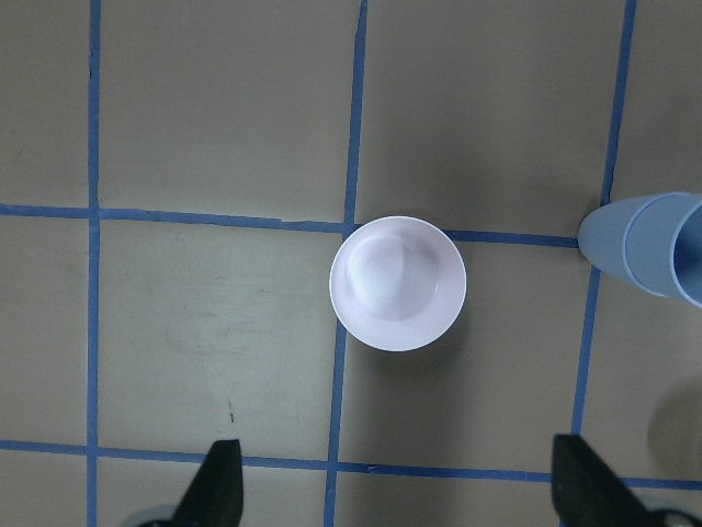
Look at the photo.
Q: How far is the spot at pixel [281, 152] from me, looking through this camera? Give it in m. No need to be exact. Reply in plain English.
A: Approximately 0.47 m.
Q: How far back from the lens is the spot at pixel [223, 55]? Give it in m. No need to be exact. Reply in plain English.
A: Somewhere near 0.46 m.
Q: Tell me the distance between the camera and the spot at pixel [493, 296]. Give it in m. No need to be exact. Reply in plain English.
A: 0.49 m or so.
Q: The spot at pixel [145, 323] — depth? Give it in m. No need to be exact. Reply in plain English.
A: The camera is 0.49 m from the spot at pixel [145, 323].
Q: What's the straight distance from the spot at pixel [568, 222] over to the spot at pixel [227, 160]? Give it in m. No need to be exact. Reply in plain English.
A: My estimate is 0.33 m.
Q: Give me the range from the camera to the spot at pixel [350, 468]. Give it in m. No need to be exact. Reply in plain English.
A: It's roughly 0.51 m from the lens.
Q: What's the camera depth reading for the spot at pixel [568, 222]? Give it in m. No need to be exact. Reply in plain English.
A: 0.48 m or so.
